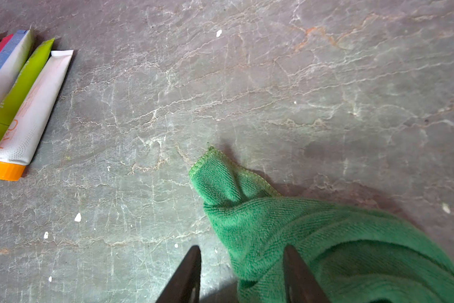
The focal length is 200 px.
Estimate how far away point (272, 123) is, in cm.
18.1
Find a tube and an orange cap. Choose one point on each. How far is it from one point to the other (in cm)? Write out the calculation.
Tube: at (13, 156), depth: about 25.2 cm
Orange cap: at (2, 171), depth: about 25.2 cm
Offset across the image: about 2.2 cm
Depth offset = 25.2 - 25.2 = 0.0 cm
Distance = sqrt(offset across the image^2 + depth offset^2) = sqrt(2.2^2 + 0.0^2) = 2.2 cm
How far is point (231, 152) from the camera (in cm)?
18.6
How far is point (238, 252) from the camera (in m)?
0.145
